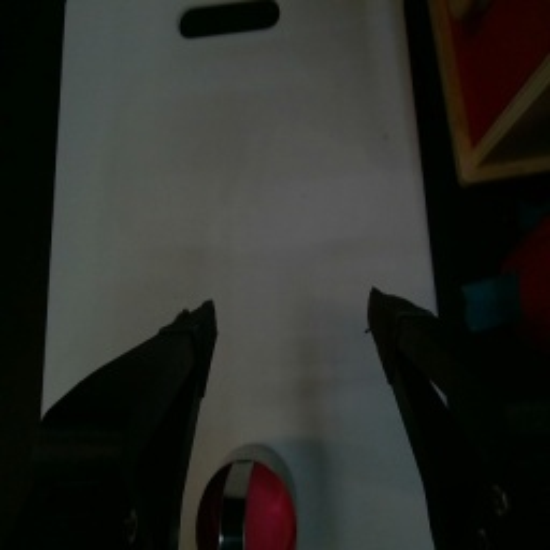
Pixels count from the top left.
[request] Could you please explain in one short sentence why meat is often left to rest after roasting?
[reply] Resting helps the meat keep more of its juices when it is sliced.
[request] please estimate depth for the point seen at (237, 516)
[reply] 15.0 centimetres.
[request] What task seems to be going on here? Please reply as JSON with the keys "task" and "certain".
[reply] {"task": "unclear; an open gripper is positioned over a pale board", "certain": false}
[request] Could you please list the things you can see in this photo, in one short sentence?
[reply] There is a pale board with a slot-shaped handle hole, two dark gripper fingers, a rounded object with red inside and a shiny strip across it, a wooden-edged item with a red panel, and some dim red and blue shapes at the right.
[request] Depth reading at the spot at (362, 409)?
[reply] 20.4 centimetres.
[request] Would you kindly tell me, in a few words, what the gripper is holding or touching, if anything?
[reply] Nothing that can be seen; it's open.
